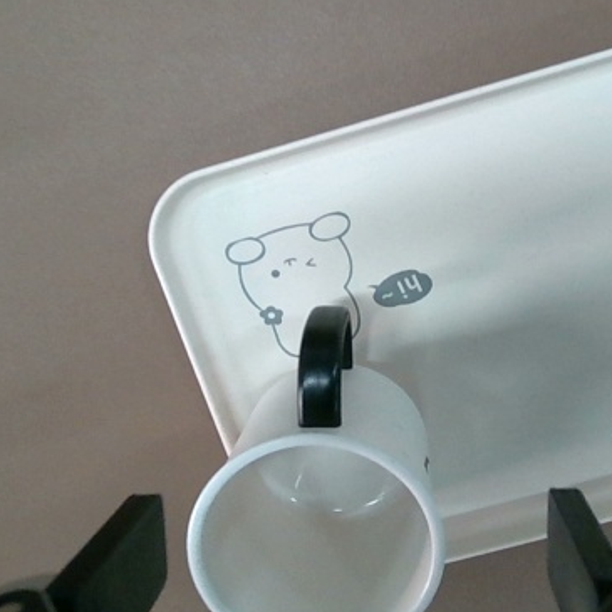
<question>Compute the x-y correction (end-effector frame, no approach) needed to point the gripper at the cup near [317, 554]. Answer in a sentence.</question>
<answer>The in-plane displacement between the gripper axis and the cup near [317, 554] amounts to 28 mm left and 85 mm down.</answer>
<question>Tell me the sideways distance I'd have to cover to line up with the cream tray near [579, 185]. Answer in a sentence.</question>
<answer>Seen from the wrist camera, the cream tray near [579, 185] is offset from the fingertips by 91 mm right.</answer>
<question>how far do the fingers have to go forward to get to the cup near [317, 554]
Answer in a sentence.</question>
<answer>Only counting the approach direction, the cup near [317, 554] is forward of the fingertip plane by 128 mm.</answer>
<question>Along the approach direction, how far must the gripper still advance to reach the cream tray near [579, 185]? Answer in a sentence.</question>
<answer>The along-axis distance from the fingertips to the cream tray near [579, 185] works out to 139 mm.</answer>
